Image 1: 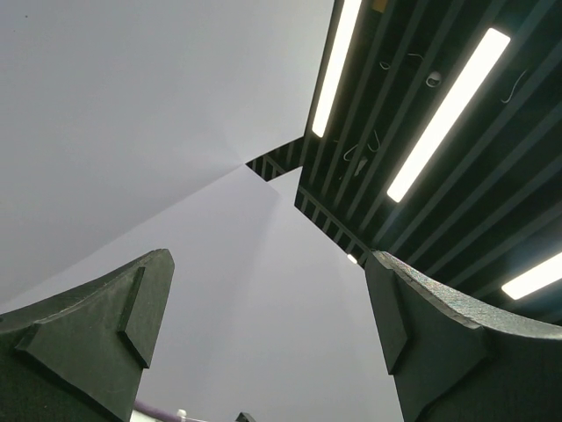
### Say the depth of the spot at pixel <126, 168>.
Approximately 0.871 meters.

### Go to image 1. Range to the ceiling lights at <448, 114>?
Approximately 2.039 meters.

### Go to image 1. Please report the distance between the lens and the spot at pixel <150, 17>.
Approximately 0.656 meters.

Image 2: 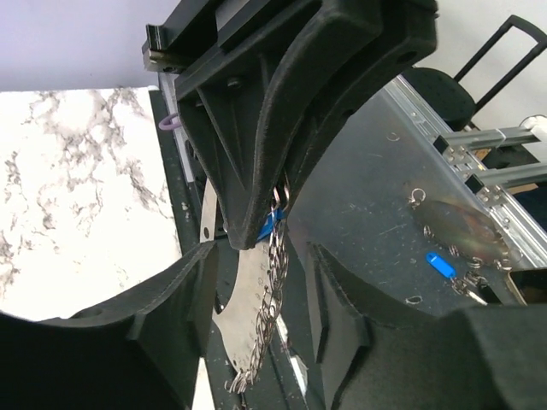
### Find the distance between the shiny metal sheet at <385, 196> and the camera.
Approximately 0.580 meters.

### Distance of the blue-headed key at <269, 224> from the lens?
Approximately 0.160 meters.

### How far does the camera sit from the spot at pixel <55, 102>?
Approximately 0.571 meters.

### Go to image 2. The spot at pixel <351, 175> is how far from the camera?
Approximately 0.595 meters.

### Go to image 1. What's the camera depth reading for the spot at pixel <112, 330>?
Approximately 0.099 meters.

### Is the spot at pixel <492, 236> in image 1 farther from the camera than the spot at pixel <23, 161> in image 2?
Yes.

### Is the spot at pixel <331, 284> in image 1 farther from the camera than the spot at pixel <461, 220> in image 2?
Yes.

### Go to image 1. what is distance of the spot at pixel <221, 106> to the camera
Approximately 0.950 meters.

